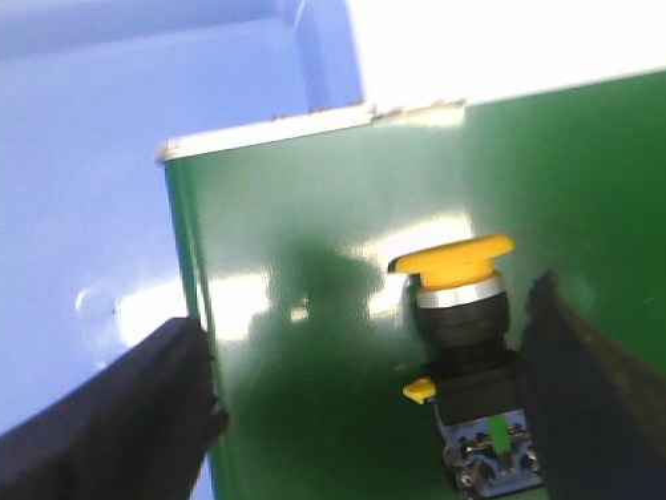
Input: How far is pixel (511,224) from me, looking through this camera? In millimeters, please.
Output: 223 mm.
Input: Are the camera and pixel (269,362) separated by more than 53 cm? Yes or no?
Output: No.
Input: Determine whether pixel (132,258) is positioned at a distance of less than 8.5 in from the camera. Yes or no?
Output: No.
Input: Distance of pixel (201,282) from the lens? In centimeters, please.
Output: 22.3 cm.
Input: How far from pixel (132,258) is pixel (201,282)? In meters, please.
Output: 0.082 m.
